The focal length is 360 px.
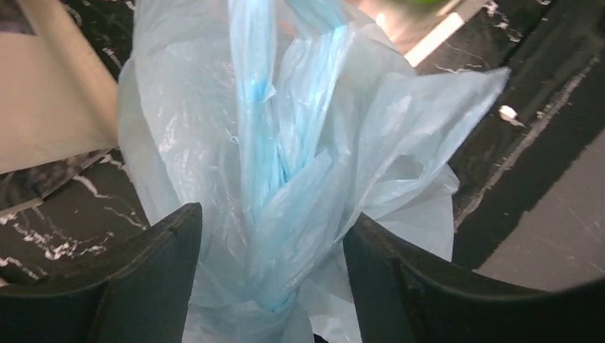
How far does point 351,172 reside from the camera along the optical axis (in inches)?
5.16

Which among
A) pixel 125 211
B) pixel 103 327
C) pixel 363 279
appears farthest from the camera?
pixel 125 211

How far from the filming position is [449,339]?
0.203ft

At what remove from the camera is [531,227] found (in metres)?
0.397

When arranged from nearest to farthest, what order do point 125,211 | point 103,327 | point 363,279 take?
point 103,327
point 363,279
point 125,211

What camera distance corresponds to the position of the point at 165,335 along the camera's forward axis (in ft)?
0.337

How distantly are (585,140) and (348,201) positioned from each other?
14.22 inches

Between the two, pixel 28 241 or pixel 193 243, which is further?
pixel 28 241

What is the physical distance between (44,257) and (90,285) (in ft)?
1.371

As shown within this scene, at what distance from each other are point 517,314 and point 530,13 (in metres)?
0.388

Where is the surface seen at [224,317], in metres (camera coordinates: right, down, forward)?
(-0.030, 0.056, 0.138)

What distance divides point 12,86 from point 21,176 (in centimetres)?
14.4

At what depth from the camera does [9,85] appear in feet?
0.721

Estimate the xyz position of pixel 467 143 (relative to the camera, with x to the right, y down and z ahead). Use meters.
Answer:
(0.164, -0.028, 0.374)

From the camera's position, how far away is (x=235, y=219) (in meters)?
0.140

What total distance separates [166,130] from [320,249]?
0.085m

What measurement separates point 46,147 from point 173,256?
0.588 feet

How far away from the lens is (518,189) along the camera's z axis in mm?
386

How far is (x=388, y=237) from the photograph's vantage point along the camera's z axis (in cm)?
10.9

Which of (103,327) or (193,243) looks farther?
(193,243)

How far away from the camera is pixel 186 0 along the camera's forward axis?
18.5cm

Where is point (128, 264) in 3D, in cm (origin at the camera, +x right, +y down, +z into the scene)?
(-4.1, 2.2, 8.2)

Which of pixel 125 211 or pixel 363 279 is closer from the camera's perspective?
pixel 363 279
